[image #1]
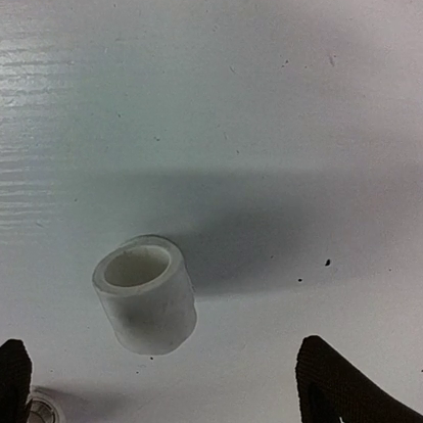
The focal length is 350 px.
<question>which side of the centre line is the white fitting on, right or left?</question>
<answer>left</answer>
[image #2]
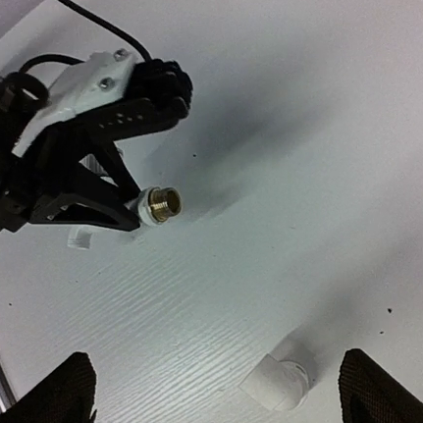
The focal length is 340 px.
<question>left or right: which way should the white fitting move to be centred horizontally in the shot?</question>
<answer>left</answer>
